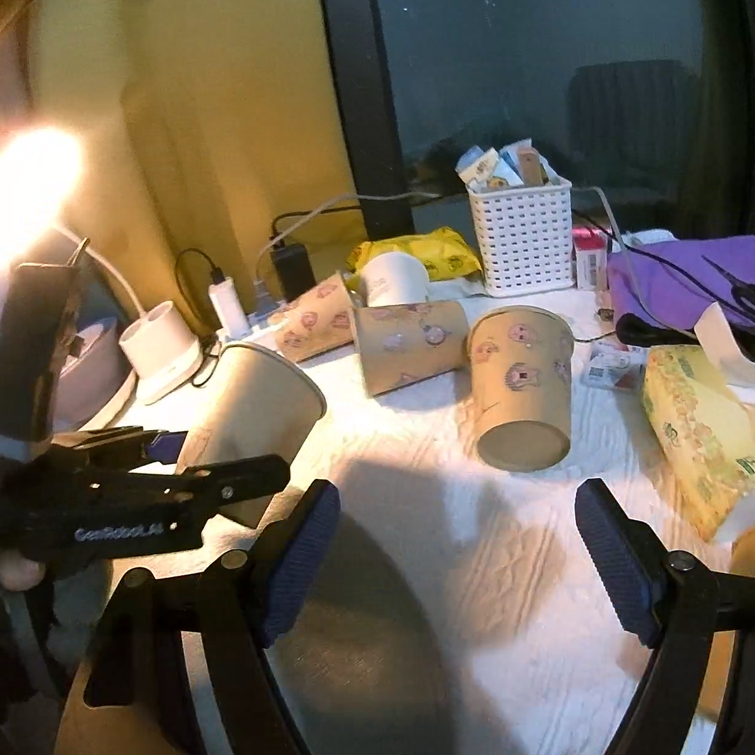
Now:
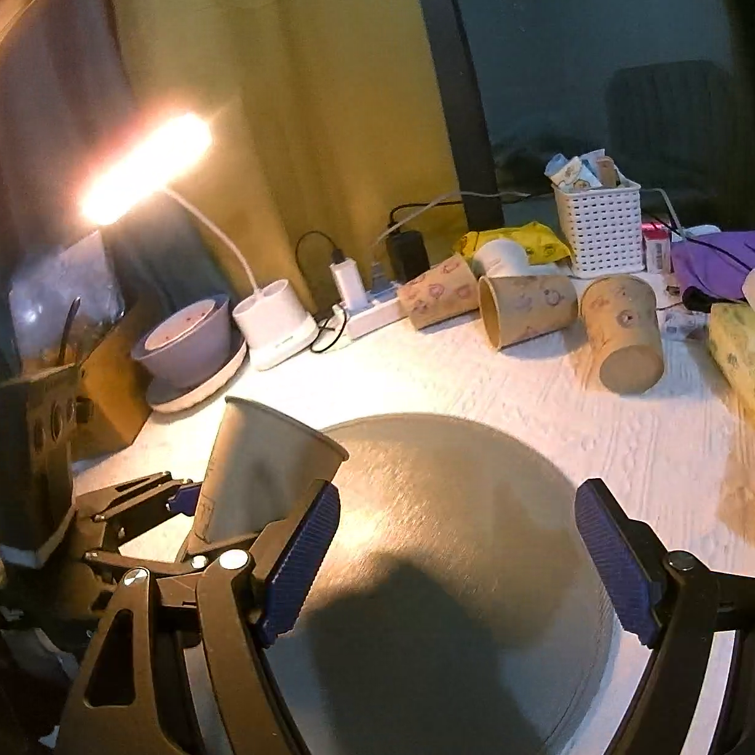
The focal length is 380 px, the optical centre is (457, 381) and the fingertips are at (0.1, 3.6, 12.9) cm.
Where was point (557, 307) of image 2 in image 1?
[441, 347]
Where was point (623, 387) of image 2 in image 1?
[514, 464]
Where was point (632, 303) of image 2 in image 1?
[531, 351]
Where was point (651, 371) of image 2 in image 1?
[552, 447]
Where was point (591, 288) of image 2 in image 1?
[480, 325]
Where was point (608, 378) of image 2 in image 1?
[492, 454]
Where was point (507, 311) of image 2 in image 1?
[373, 354]
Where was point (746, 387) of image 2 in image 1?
[687, 475]
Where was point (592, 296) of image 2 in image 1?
[481, 337]
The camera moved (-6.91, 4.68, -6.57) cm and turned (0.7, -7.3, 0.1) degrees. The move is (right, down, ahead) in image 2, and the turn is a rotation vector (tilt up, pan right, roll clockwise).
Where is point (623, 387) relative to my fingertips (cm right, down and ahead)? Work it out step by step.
In image 1: (514, 464)
Lens distortion: small
Without the rotation = (514, 464) rotated by (-0.7, 7.3, -0.1) degrees = (565, 471)
Disparity in y = 471 − 387 = 84 px
Pixels from centre = 471 − 381 = 90 px
Depth = (focal length × move down − pixels from centre × move ahead) / disparity = (380 × 4.68 − 90 × (-6.57)) / 84 = (1778.4 − (-591.3)) / 84 = 2369.7 / 84 = 28.2 cm
Right of the camera ≈ 13.2 cm
Down from the camera ≈ 0.5 cm
From the fingertips = (right, down, depth) − fingertips = (13.2, 0.5, 28.2) − (0.1, 3.6, 12.9) = (13.1, -3.1, 15.3) cm
Would the fingertips close on that exact spot? no
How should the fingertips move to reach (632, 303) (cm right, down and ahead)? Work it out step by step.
In image 1: (531, 351)
Lens distortion: too large to triangulate
Depth by eye ≈ 27.1 cm
Right of the camera ≈ 13.7 cm
Down from the camera ≈ -6.1 cm
From the fingertips = (right, down, depth) − fingertips = (13.7, -6.1, 27.1) − (0.1, 3.6, 12.9) = (13.6, -9.7, 14.2) cm
Would the fingertips close on that exact spot? no
